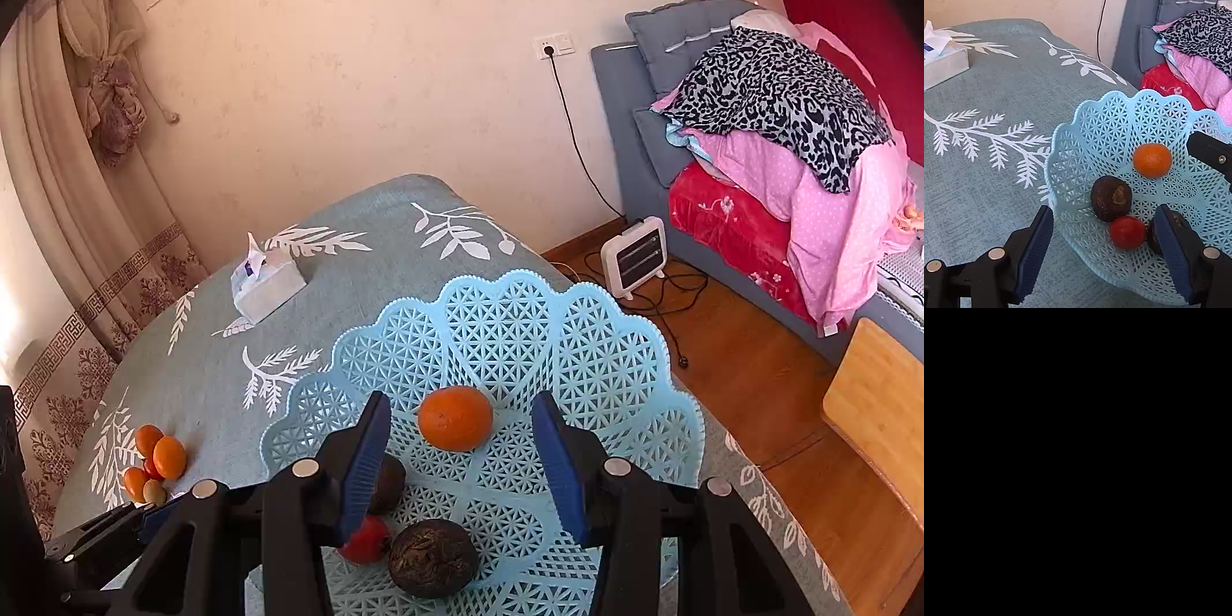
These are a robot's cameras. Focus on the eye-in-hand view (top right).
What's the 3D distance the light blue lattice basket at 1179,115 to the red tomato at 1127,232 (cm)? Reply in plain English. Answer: The 3D distance between the light blue lattice basket at 1179,115 and the red tomato at 1127,232 comes to 15.5 cm.
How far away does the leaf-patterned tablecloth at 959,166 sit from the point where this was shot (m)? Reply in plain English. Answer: Measured from the camera, the leaf-patterned tablecloth at 959,166 is 0.208 m away.
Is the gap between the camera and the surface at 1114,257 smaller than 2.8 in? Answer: No
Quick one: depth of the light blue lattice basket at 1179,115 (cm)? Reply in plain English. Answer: The camera is separated from the light blue lattice basket at 1179,115 by 24.0 cm.
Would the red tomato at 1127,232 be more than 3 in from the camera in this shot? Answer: Yes
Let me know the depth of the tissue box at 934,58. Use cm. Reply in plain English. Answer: From the lens, the tissue box at 934,58 is about 26.7 cm away.
